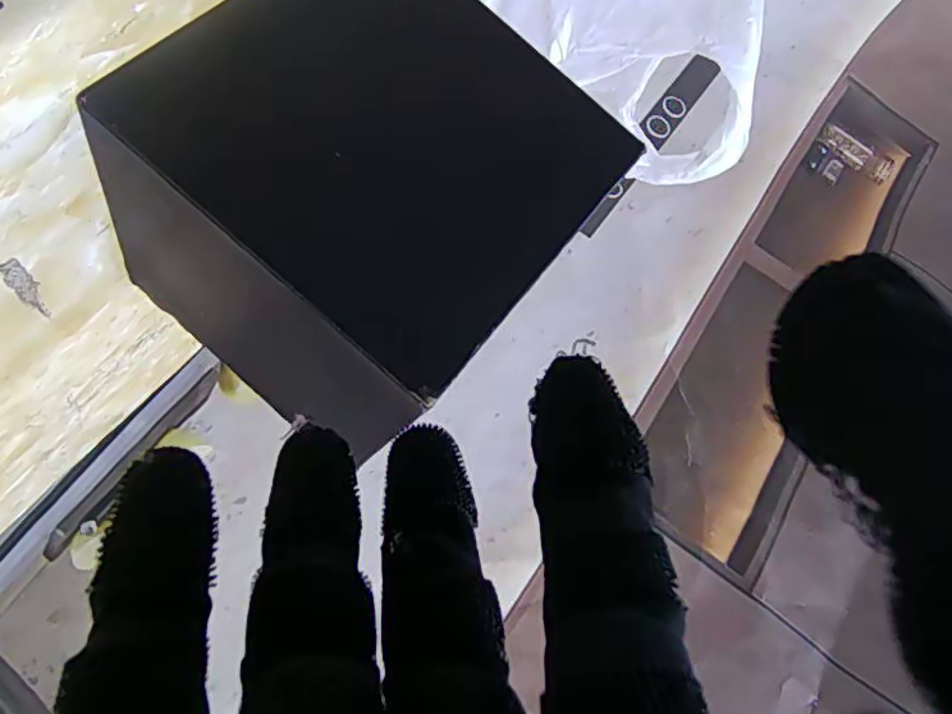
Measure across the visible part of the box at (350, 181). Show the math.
Physical span: about 14.4 cm
Opposite edges: (178, 30), (506, 318)
Apparent span = sqrt((506 - 178)^2 + (318 - 30)^2) = 436 px
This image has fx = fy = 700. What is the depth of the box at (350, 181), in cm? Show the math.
Depth = focal length * physical span / apparent span = 700 * 14.4 / 436 = 23.1 cm
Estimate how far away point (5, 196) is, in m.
0.225
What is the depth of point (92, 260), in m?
0.301
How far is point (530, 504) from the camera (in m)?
0.570
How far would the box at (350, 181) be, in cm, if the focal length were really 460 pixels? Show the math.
Depth = focal length * physical span / apparent span = 460 * 14.4 / 436 = 15.2 cm
